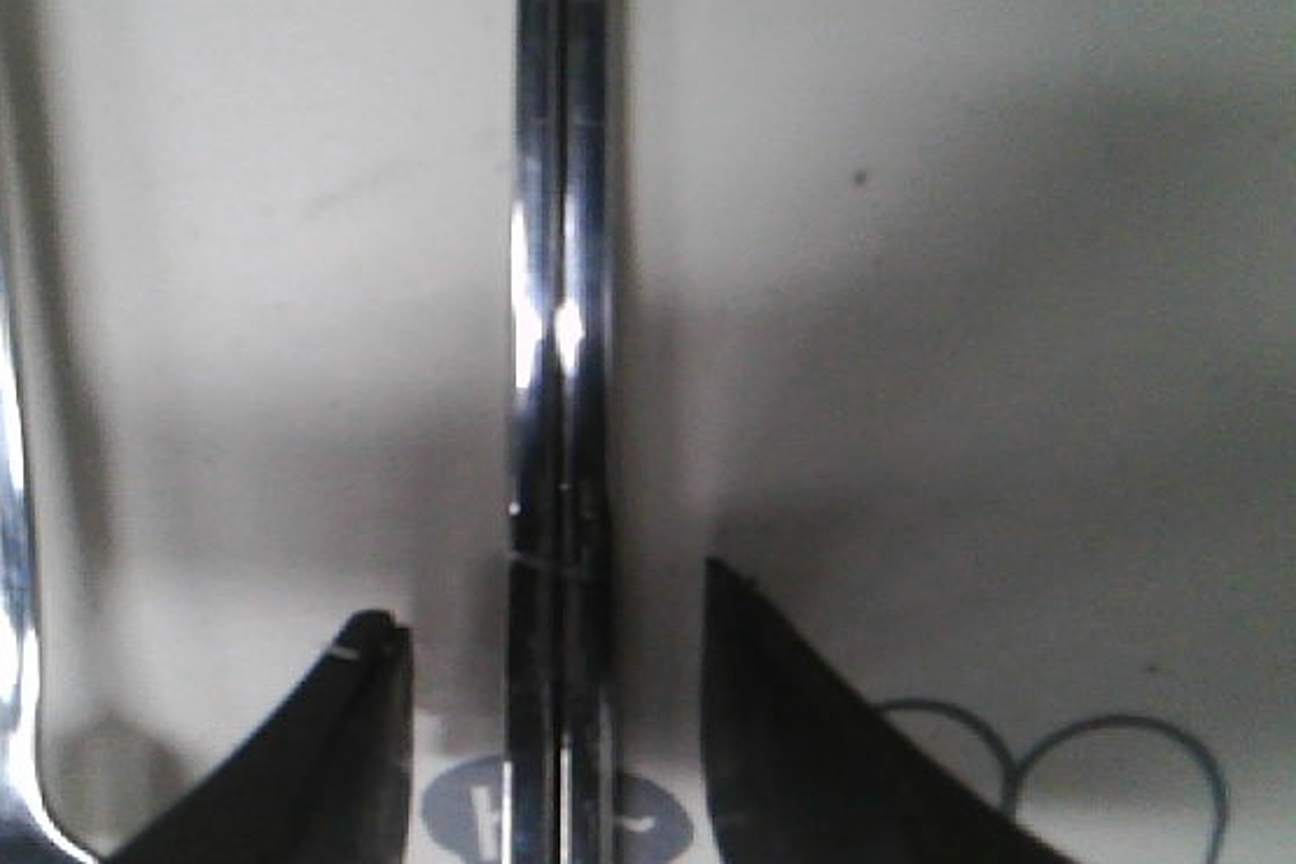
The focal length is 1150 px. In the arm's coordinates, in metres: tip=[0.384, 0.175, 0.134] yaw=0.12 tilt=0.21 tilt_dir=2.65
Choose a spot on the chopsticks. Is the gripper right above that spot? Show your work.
Chopsticks: pixel (566, 381)
Going straight down, the gripper lands at: (586, 644)
Offset right in the picture ≈ -0.001 m
Offset up in the picture ≈ 0.029 m
Picture right, in the arm's axes = (cos(yaw), sin(yaw)) = (cos(0.12), sin(0.12)) = (0.993, 0.120)
Picture up, in the arm's axes = (-sin(yaw), cos(yaw)) = (-0.120, 0.993)
Move = offset right * picture right + offset up * picture up = -0.001 * (0.993, 0.120) + 0.029 * (-0.120, 0.993) = (-0.004, 0.029) m
Goal = tip + move = (0.384, 0.175) + (-0.004, 0.029) = (0.380, 0.204) m
Length of the move = sqrt((-0.004)^2 + 0.029^2) = 0.029 m
Lined up (within 0.02 m)? 0.029 >= 0.02, so no
